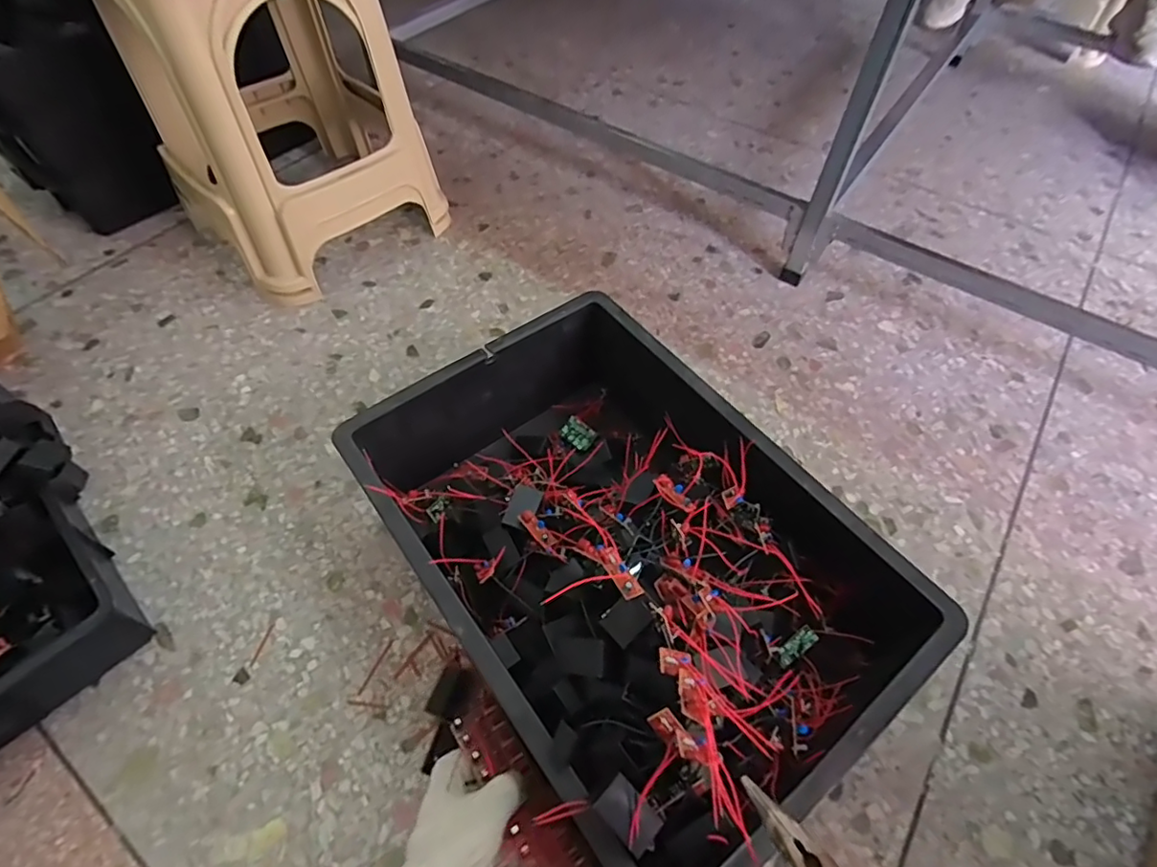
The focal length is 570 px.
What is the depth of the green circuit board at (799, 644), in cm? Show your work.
Opposite edges: (778, 662), (814, 631)
True span ≈ 4.5 cm
Span in pixels = √((814 - 778)² + (662 - 631)²) = 48 px
Depth = focal length × true span / span in pixels = 570 × 4.5 / 48 = 53.4 cm
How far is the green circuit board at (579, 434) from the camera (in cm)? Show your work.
Opposite edges: (564, 423), (593, 446)
True span ≈ 4.9 cm
Span in pixels = √((593 - 564)² + (446 - 423)²) = 37 px
Depth = focal length × true span / span in pixels = 570 × 4.9 / 37 = 75.5 cm
